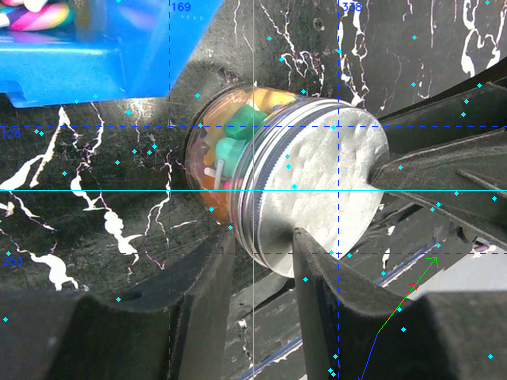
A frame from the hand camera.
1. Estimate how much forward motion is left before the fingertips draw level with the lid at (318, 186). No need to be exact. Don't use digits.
Thirteen millimetres.
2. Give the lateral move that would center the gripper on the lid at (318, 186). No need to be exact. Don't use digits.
Right by twenty-four millimetres.
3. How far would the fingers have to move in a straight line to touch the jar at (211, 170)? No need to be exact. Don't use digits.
Thirty-six millimetres.
